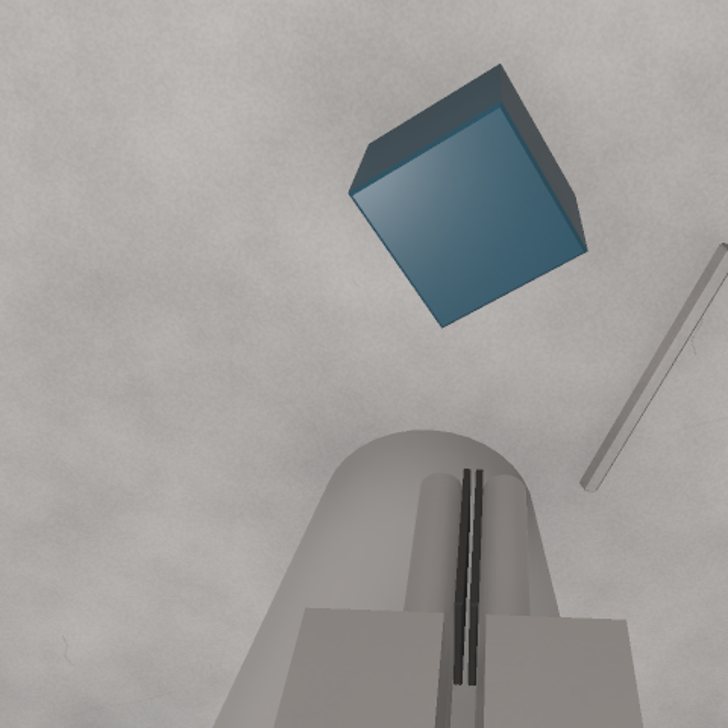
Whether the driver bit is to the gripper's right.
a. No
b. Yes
b
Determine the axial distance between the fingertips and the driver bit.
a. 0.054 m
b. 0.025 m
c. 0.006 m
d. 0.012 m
a
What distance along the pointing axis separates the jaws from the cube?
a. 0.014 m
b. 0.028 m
b
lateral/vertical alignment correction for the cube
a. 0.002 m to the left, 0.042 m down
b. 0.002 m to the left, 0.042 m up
b
